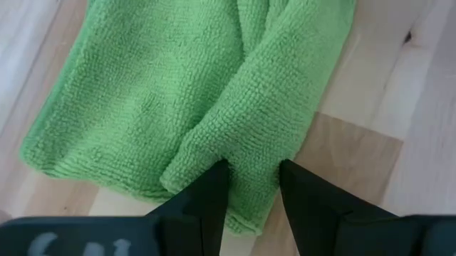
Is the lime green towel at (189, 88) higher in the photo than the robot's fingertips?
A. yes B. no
A
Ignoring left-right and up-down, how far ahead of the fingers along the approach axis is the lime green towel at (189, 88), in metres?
0.016 metres.
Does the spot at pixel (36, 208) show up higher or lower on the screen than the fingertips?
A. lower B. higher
A
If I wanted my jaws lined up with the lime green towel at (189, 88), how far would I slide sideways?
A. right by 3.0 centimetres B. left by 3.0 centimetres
B
